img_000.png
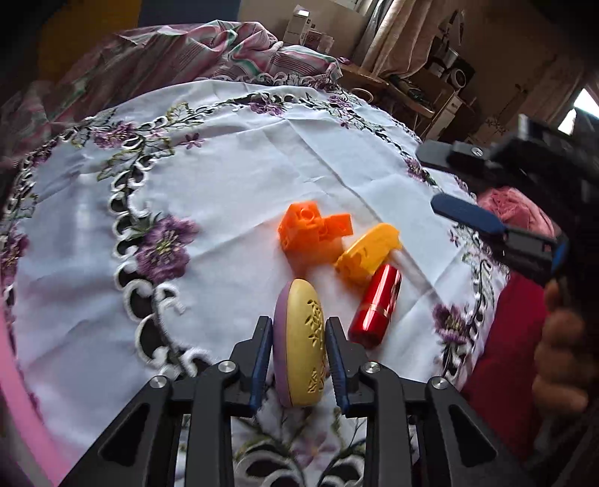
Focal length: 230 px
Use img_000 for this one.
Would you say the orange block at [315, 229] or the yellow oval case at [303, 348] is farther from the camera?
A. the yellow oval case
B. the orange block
B
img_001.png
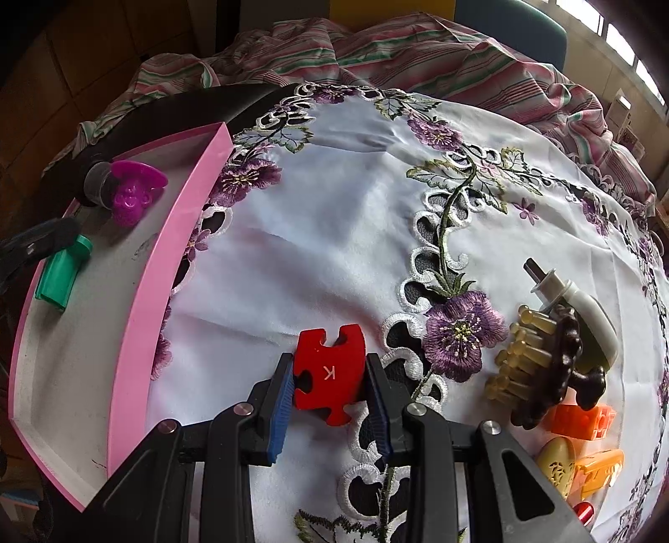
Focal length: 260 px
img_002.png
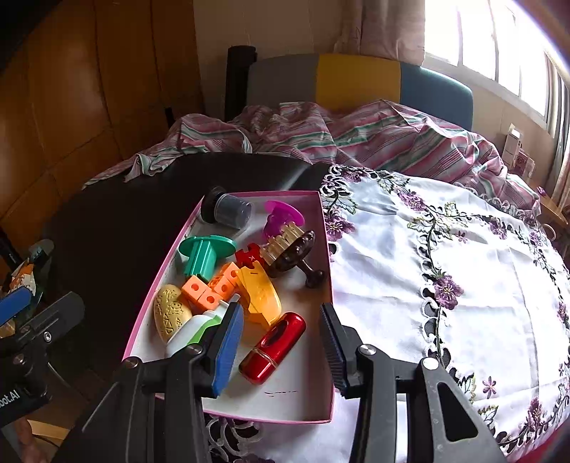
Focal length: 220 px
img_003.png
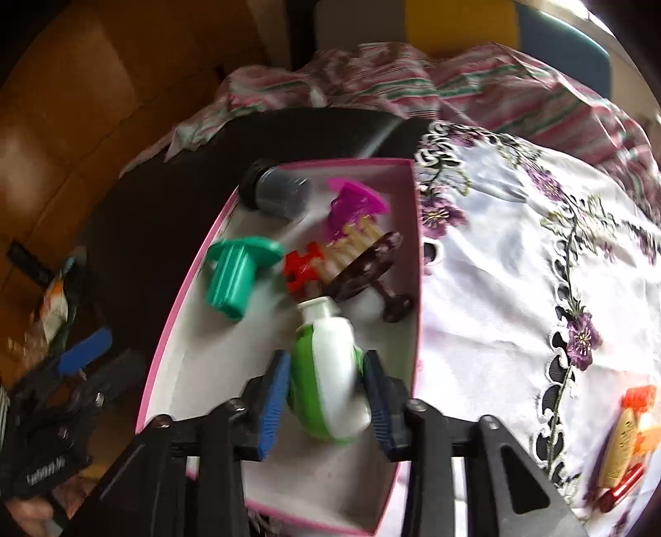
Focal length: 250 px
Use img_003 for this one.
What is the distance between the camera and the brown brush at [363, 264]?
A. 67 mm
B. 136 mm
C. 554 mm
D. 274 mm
B
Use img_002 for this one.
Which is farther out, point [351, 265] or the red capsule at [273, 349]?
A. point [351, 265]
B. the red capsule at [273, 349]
A
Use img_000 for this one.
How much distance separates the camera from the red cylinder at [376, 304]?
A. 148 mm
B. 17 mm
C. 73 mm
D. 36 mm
A
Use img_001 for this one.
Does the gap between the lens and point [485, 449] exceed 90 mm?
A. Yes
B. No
B
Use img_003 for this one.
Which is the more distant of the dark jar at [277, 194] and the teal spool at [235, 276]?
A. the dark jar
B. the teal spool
A
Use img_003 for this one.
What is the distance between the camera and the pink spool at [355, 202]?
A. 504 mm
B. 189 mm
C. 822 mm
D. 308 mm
B
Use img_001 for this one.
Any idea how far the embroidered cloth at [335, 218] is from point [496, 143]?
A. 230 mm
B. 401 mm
A
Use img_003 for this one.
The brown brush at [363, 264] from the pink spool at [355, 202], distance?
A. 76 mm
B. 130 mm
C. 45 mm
A
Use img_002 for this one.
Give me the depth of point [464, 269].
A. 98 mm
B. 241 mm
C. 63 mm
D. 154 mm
B
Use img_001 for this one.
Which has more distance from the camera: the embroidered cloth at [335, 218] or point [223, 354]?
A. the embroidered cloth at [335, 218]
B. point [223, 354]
A
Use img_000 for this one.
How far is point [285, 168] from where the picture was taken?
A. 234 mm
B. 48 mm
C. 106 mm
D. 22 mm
A
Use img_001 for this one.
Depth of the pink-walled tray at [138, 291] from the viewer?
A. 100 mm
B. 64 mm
A
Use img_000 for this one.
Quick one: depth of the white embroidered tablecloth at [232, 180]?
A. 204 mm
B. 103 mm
A
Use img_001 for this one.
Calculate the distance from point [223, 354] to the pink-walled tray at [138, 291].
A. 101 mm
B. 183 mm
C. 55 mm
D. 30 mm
C
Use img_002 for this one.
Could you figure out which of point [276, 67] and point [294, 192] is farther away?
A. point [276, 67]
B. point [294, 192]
A
